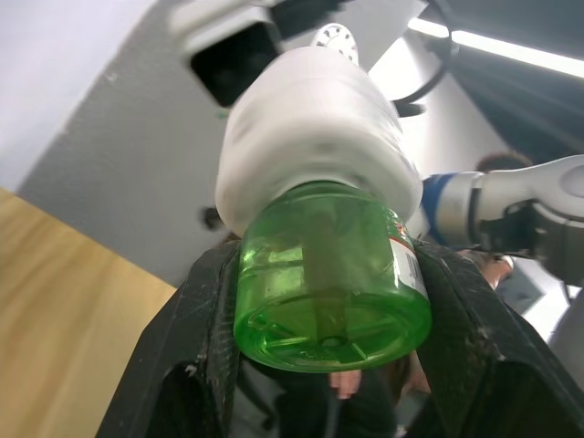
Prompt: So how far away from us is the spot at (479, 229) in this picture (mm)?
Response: About 295 mm from the camera.

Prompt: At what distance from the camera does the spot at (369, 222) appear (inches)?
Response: The spot at (369, 222) sits about 3.0 in away.

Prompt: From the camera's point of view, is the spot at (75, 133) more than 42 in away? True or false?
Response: false

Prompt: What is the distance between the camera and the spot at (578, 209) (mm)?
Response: Depth: 239 mm.

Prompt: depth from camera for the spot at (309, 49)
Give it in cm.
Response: 12.3 cm, roughly.

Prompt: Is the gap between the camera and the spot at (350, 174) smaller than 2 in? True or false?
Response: false

